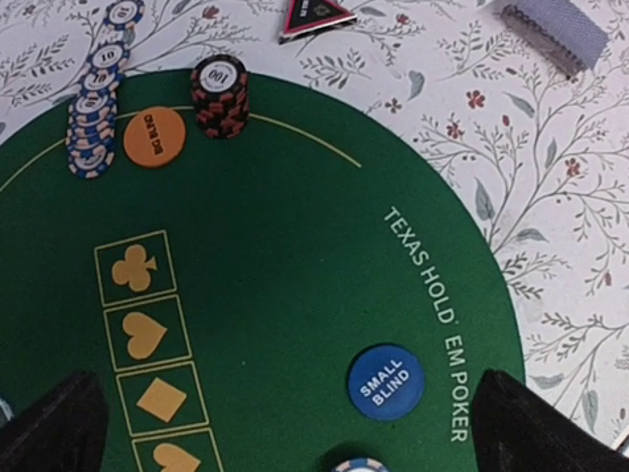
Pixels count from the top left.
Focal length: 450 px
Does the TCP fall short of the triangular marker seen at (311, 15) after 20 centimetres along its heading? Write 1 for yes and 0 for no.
1
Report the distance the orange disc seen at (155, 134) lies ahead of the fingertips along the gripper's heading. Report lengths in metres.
approximately 0.241 metres
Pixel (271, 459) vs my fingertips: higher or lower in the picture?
lower
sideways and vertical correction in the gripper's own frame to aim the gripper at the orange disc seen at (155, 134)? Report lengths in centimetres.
9.9 centimetres to the left, 2.5 centimetres down
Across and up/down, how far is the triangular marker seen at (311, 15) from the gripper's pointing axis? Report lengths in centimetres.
1.7 centimetres to the right, 5.2 centimetres up
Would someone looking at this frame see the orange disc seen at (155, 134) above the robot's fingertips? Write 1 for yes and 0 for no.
1
